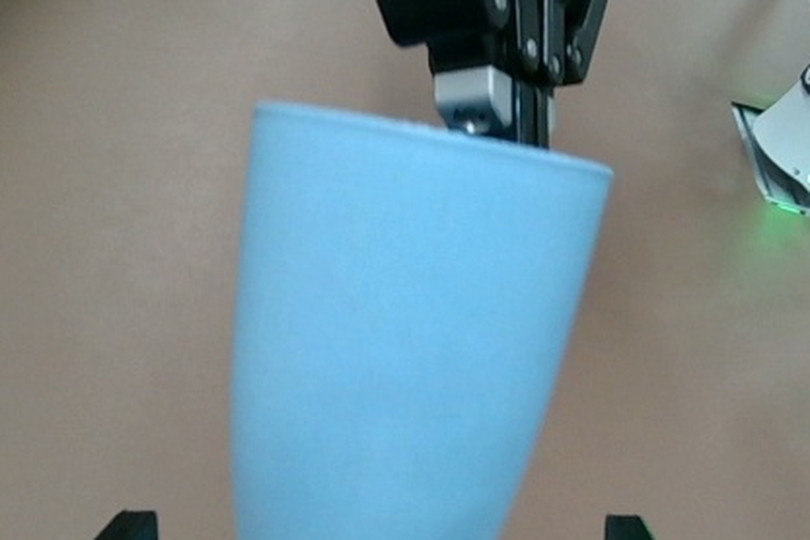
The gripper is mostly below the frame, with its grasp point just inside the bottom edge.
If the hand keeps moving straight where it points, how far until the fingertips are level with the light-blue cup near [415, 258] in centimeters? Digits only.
4.3

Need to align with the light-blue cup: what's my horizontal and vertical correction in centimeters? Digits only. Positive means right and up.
0.6, 5.4

